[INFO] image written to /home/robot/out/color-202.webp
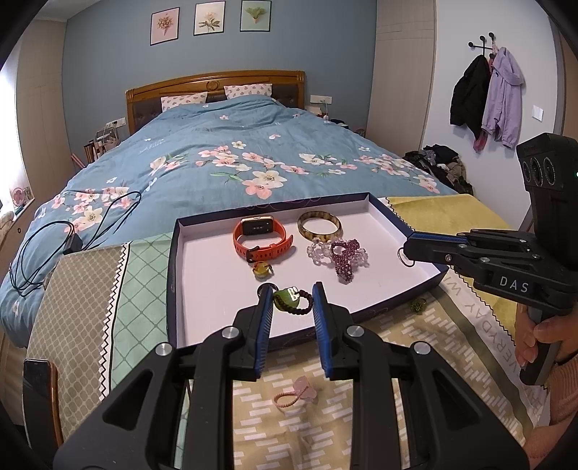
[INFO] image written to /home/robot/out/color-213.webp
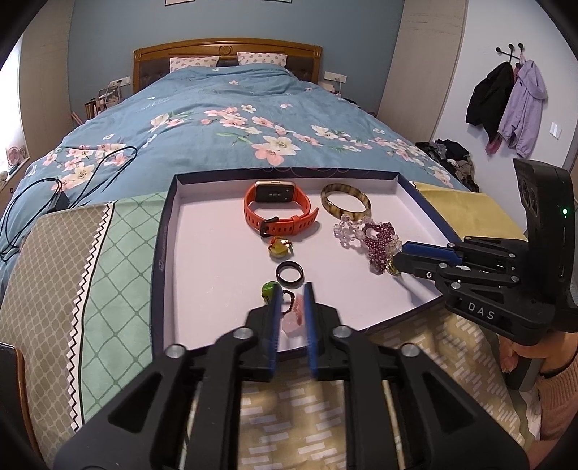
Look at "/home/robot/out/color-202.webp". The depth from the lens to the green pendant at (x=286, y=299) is 122mm.
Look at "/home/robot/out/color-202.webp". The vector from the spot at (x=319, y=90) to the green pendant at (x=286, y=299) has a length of 2506mm.
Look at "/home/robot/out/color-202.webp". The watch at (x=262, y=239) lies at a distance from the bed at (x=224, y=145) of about 655mm.
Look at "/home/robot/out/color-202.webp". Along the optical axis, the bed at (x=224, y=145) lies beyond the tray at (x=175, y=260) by 571mm.
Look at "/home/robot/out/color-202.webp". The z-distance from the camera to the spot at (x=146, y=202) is 458mm.
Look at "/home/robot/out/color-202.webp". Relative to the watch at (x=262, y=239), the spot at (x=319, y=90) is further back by 1757mm.
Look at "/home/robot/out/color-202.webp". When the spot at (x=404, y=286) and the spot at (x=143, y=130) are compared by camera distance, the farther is the spot at (x=143, y=130).
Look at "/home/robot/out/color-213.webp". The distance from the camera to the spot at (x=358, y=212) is 237mm.
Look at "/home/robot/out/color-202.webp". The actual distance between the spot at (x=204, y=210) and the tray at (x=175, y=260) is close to 249mm.
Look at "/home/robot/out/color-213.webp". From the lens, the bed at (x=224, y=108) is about 648mm away.
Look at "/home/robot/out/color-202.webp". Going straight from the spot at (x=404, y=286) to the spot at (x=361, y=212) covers 157mm.
